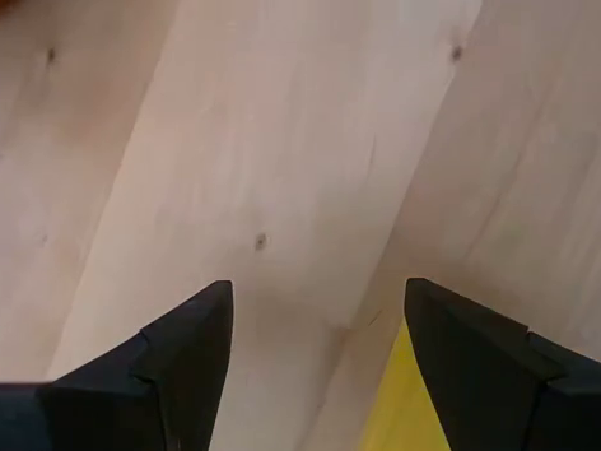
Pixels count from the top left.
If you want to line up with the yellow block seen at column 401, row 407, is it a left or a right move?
right
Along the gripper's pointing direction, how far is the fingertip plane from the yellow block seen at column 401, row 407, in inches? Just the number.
0.3
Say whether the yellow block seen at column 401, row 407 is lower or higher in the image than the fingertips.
lower
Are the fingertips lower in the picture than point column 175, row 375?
no
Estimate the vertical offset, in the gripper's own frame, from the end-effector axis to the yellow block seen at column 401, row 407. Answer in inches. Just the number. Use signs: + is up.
-1.6
